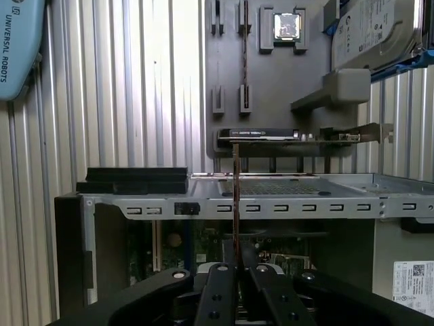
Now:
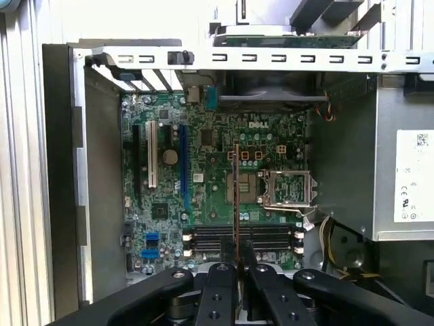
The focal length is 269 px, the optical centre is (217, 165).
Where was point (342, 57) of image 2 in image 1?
[342, 205]
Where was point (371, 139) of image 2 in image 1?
[368, 267]
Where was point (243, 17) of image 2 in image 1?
[246, 107]
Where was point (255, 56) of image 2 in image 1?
[258, 207]
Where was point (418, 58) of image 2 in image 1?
[414, 204]
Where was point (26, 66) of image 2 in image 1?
[34, 150]
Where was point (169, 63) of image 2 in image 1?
[175, 213]
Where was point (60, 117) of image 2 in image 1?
[72, 262]
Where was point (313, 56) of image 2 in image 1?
[314, 205]
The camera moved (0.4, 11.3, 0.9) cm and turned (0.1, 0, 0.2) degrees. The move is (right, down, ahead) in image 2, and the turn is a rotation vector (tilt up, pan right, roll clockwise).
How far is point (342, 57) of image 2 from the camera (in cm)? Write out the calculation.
In image 1: (342, 205)
Lens distortion: small
Without the rotation = (342, 205) rotated by (-0.1, 0, -0.2) degrees = (342, 205)
Shift in y = 205 - 57 = 148 px
Pixels from centre = 205 - 165 = 40 px
Depth = (focal length * move down - pixels from centre * move ahead) / shift = (269 * 11.3 - 40 * 0.9) / 148 = (3039.7 - 36) / 148 = 3003.7 / 148 = 20.3 cm
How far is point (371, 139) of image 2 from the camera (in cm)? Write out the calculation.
In image 1: (368, 267)
Lens distortion: small
Without the rotation = (368, 267) rotated by (-0.1, 0, -0.2) degrees = (368, 267)
Shift in y = 267 - 139 = 128 px
Pixels from centre = 267 - 165 = 102 px
Depth = (focal length * move down - pixels from centre * move ahead) / shift = (269 * 11.3 - 102 * 0.9) / 128 = (3039.7 - 91.8) / 128 = 2947.9 / 128 = 23.0 cm
